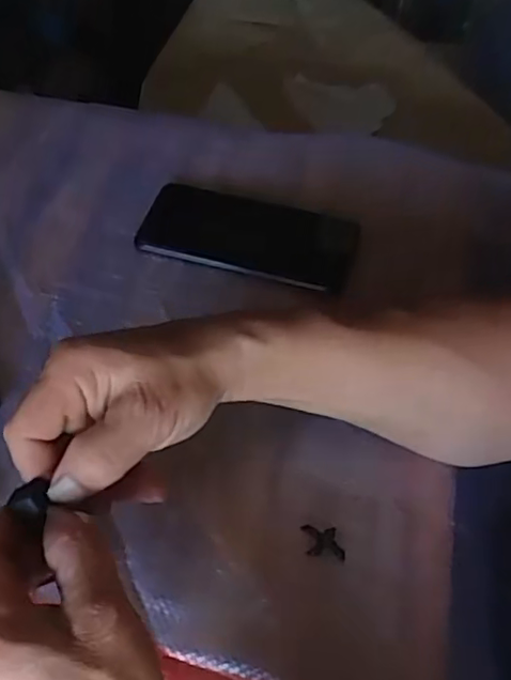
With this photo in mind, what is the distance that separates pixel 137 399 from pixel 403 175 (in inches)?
14.56

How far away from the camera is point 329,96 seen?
97.1 centimetres

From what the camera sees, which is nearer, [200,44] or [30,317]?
[30,317]

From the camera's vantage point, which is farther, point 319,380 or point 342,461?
point 342,461

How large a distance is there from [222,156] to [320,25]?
2.070 ft

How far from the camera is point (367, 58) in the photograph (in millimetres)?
1031

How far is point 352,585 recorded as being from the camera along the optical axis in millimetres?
353

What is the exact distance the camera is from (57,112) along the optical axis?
1.898 feet

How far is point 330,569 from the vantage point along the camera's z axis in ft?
1.166

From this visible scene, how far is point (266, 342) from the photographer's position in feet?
1.061

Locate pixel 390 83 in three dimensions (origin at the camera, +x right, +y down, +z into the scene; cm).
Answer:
(18.7, -36.0, 95.5)

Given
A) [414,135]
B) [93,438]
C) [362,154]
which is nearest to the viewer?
[93,438]

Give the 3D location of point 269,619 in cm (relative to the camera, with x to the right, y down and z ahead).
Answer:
(0.7, 14.7, 33.3)

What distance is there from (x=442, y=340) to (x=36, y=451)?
0.707 ft

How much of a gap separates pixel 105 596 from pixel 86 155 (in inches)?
15.94

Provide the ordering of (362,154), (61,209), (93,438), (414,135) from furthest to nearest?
(414,135), (362,154), (61,209), (93,438)

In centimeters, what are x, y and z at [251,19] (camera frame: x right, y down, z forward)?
(-1.0, -49.4, 102.9)

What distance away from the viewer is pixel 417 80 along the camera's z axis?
0.947 meters

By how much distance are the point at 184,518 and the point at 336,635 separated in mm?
102

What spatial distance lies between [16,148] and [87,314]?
0.197 m

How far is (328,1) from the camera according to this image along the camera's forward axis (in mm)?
1092

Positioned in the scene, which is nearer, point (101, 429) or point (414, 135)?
point (101, 429)

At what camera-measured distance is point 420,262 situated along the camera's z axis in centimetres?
61.3
